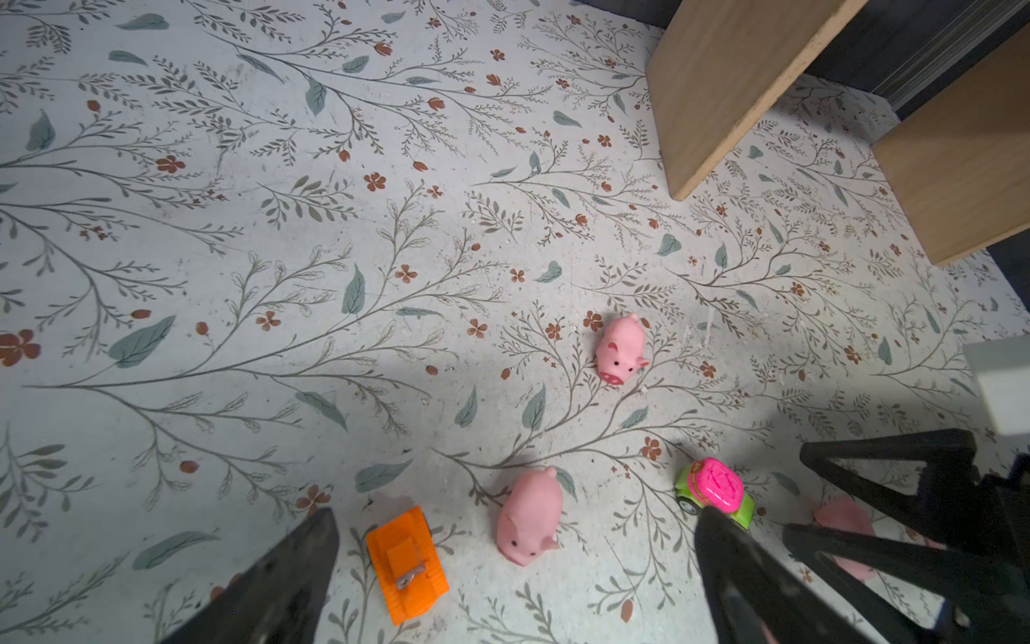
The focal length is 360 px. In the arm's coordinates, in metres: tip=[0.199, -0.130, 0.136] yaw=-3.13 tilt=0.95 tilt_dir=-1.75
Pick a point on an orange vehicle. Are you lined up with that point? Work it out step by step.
Orange vehicle: pixel (405, 562)
Where the gripper would land if lowered vertically: (454, 522)
Error right in the picture ≈ -0.025 m
Error up in the picture ≈ -0.015 m
Picture right, in the arm's axes = (cos(yaw), sin(yaw)) = (cos(-3.13), sin(-3.13)) = (-1.000, -0.012)
Picture up, in the arm's axes = (-sin(yaw), cos(yaw)) = (0.012, -1.000)
Move = error right × picture right + error up × picture up = -0.025 × (-1.000, -0.012) + (-0.015) × (0.012, -1.000) = (0.025, 0.015) m
Target = tip + move = (0.199, -0.130) + (0.025, 0.015) = (0.224, -0.115) m
Distance to move = √(0.025² + 0.015²) = 0.029 m
Lined up (within 0.02 m)? 0.029 ≥ 0.02, so no
